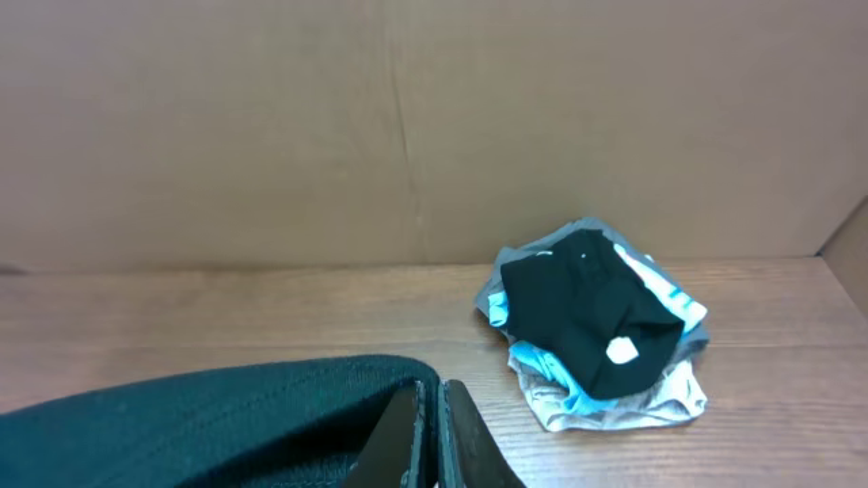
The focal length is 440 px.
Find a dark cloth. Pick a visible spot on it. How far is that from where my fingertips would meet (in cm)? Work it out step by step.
Where the fingertips would meet: pixel (429, 403), depth ~ 9.5 cm
Dark cloth: pixel (583, 302), depth ~ 54.4 cm
Forward = object depth - fingertip depth = 54.4 - 9.5 = 44.9 cm
Right of the fingertips ~ 19.0 cm
Down from the fingertips ~ 4.1 cm
Total distance = sqrt(forward**2 + right**2 + down**2) = sqrt(44.9**2 + 19.0**2 + 4.1**2) = 48.9 cm
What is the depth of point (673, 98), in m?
0.526
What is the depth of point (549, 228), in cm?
71.4
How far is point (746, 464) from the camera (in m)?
0.539
